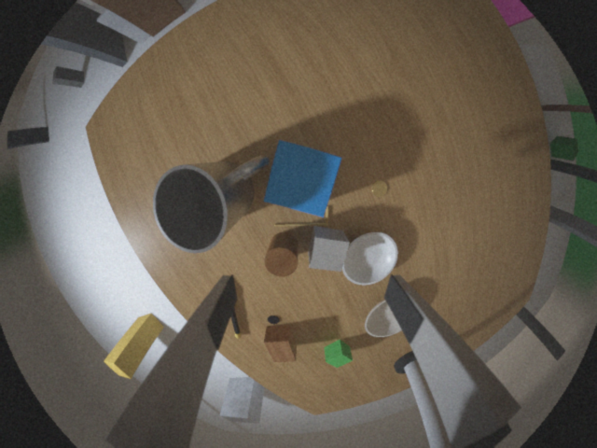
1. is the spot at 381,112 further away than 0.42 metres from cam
No.
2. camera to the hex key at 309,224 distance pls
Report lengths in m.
Roughly 0.239 metres.
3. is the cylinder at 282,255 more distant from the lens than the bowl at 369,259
No.
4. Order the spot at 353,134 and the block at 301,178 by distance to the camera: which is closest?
The block at 301,178.
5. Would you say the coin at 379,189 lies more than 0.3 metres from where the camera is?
No.
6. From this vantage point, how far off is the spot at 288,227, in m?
Roughly 0.243 metres.
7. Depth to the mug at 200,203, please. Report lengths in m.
Roughly 0.225 metres.
